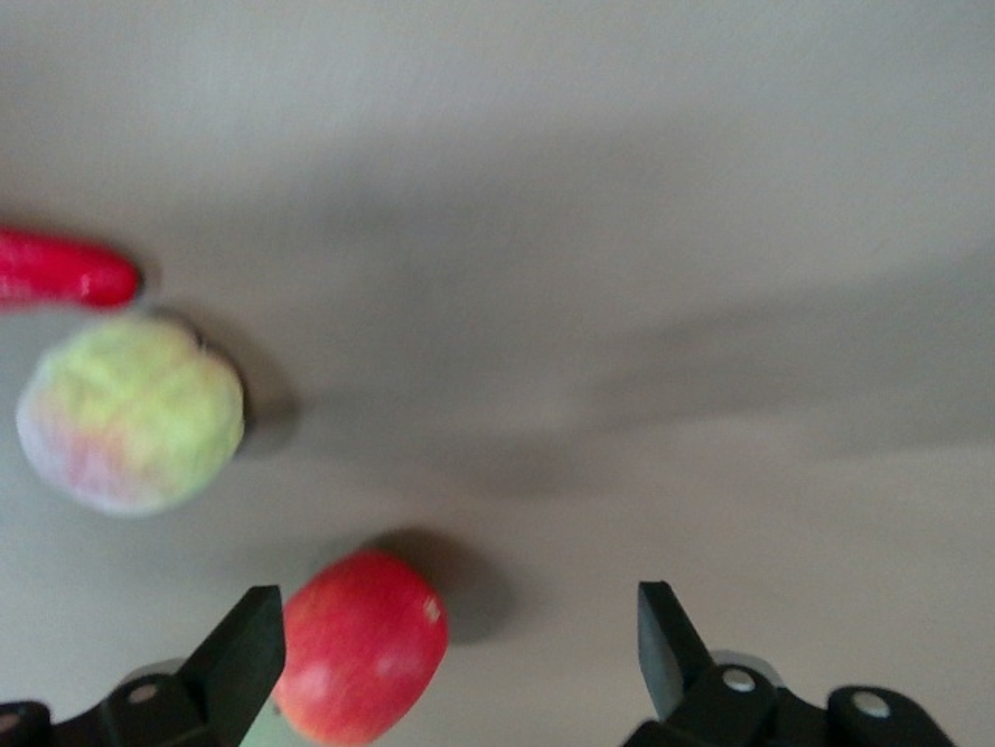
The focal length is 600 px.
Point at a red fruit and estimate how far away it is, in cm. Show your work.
Position in the image: (364, 623)
Endpoints: (297, 592), (411, 706)
Span in the image = sqrt((411 - 297)**2 + (706 - 592)**2) = 161 px
Actual span ~ 6.8 cm
Depth = focal length * actual span / span in the image = 600 * 6.8 / 161 = 25.3 cm
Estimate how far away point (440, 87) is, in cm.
18.5
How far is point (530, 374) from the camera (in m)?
0.22
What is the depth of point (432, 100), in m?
0.19
